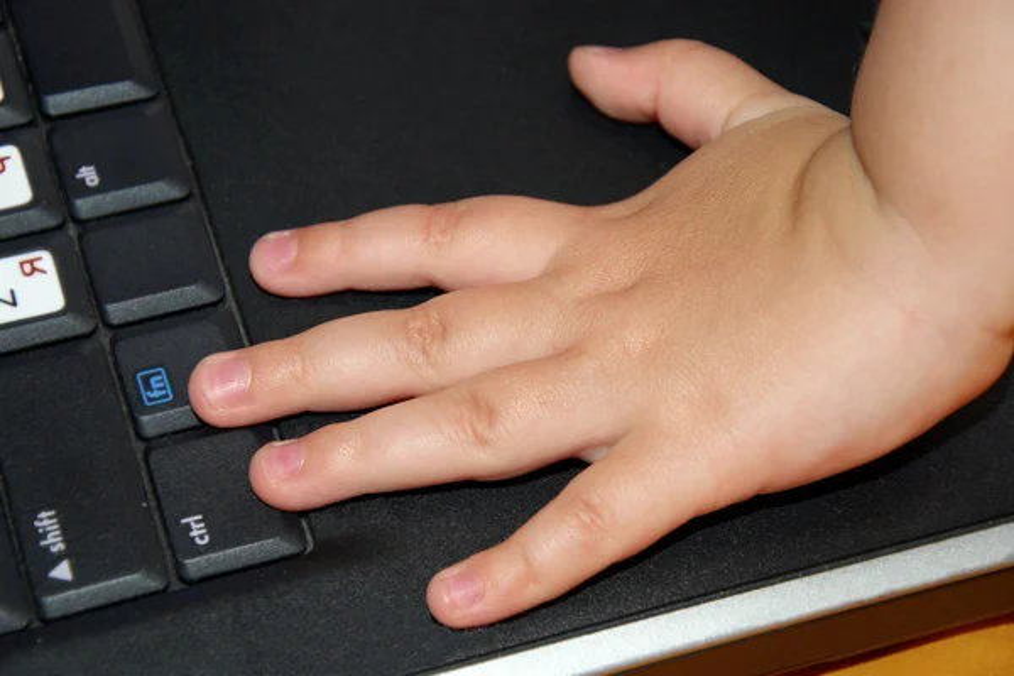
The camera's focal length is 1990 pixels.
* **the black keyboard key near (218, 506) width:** 2 cm
